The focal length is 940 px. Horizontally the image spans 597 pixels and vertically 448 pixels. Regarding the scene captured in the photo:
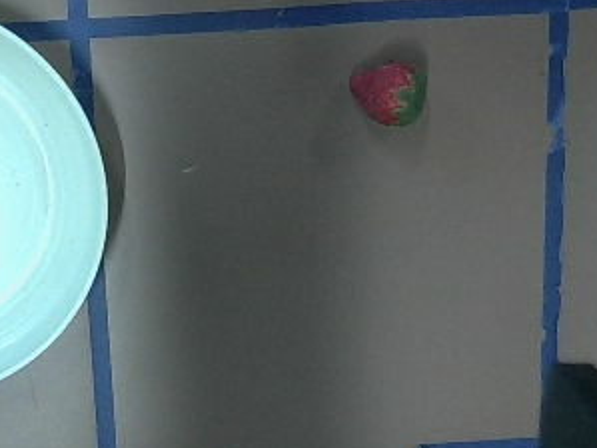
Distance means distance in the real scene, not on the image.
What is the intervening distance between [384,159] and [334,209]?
36 mm

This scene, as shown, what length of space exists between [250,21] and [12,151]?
0.133m

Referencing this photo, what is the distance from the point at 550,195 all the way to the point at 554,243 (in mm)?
26

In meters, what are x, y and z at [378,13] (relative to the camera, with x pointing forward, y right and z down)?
(0.461, 0.039, -0.104)

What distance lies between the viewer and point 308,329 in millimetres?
497

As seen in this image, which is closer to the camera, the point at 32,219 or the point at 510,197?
the point at 32,219

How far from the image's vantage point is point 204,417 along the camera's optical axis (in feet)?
1.645

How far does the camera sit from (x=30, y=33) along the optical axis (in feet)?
1.438

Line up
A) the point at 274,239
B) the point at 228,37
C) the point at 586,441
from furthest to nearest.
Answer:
the point at 274,239, the point at 228,37, the point at 586,441

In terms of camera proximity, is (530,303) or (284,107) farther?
(530,303)

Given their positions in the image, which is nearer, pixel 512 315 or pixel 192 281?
pixel 192 281

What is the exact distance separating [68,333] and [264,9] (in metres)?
0.193

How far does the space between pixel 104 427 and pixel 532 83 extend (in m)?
0.283

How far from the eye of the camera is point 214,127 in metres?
0.463

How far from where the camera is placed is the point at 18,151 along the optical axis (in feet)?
1.462

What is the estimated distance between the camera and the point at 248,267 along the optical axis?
484 mm

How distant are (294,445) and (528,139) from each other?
0.662 feet

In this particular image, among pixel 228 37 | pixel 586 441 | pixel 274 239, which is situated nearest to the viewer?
pixel 586 441

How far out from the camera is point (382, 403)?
1.687 feet

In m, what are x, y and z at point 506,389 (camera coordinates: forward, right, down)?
(0.523, 0.110, 0.088)

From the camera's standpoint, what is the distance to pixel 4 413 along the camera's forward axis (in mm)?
485

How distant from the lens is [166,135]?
0.460 m

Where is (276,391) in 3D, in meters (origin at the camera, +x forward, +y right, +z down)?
(0.504, -0.012, 0.088)
